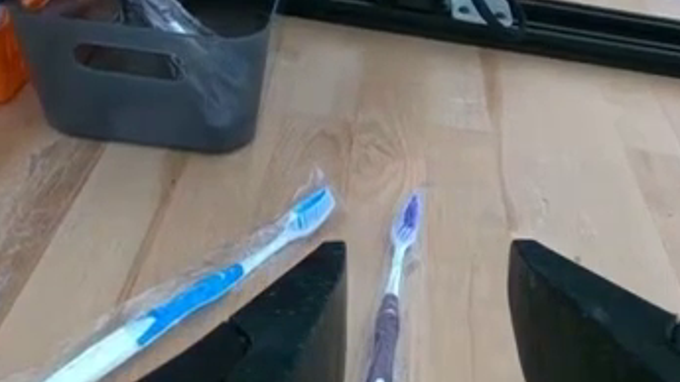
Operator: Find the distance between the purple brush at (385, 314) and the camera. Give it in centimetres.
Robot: 30.3 centimetres.
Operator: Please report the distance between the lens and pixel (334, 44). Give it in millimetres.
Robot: 493 millimetres.
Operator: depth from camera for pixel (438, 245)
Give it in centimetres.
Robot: 34.4 centimetres.
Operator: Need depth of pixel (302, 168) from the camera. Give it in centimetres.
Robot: 37.8 centimetres.
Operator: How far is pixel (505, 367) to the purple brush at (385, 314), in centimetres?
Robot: 6.0 centimetres.
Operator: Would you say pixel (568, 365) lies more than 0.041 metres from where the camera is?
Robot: Yep.
